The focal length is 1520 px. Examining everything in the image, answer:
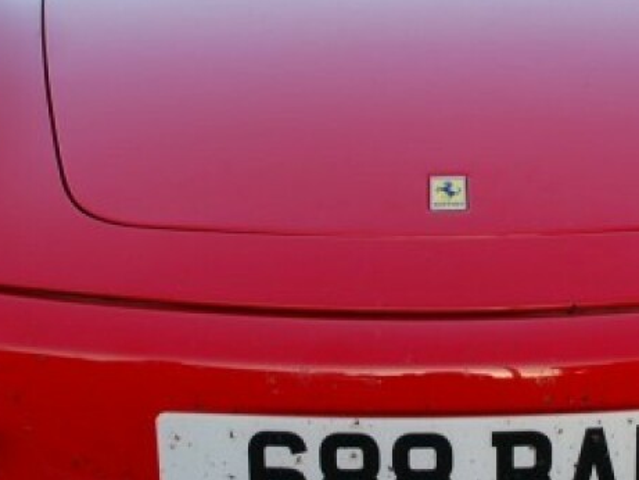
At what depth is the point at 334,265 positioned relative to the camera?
1586mm

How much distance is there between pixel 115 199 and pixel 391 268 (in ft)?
1.10

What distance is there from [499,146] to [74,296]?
50 centimetres

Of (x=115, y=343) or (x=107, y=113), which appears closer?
(x=115, y=343)

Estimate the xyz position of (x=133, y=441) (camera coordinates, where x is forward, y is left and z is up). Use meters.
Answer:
(1.54, 0.18, -0.20)

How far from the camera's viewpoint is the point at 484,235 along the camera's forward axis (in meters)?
1.61

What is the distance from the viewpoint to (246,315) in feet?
5.10

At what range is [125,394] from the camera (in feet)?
5.04

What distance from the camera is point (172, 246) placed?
1639mm

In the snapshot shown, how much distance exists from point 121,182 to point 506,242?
0.44 meters

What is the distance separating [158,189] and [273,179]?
13cm

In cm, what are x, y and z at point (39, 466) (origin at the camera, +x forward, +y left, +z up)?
(157, 28, -23)

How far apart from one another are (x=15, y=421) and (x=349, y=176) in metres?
0.44

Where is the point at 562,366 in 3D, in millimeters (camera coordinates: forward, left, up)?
(1473, -236, -123)

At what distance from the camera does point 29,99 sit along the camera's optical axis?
6.11 feet

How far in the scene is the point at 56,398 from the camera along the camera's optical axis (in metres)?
1.56

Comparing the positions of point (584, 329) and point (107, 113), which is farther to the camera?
point (107, 113)

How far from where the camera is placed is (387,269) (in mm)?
1578

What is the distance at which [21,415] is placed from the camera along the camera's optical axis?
1.57 meters

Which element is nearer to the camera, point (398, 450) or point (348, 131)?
point (398, 450)

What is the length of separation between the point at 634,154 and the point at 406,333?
38cm
